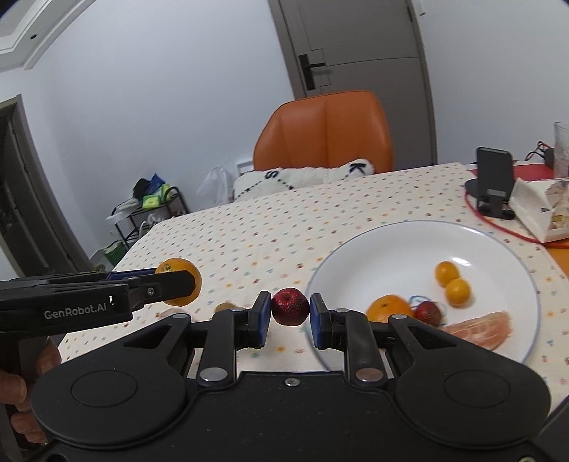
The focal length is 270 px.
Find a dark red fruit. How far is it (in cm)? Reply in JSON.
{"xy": [290, 306], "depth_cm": 12.7}
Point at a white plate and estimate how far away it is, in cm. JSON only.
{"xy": [373, 249], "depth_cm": 27.0}
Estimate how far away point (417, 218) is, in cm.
34.3
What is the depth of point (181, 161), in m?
1.767
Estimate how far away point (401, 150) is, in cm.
160.7
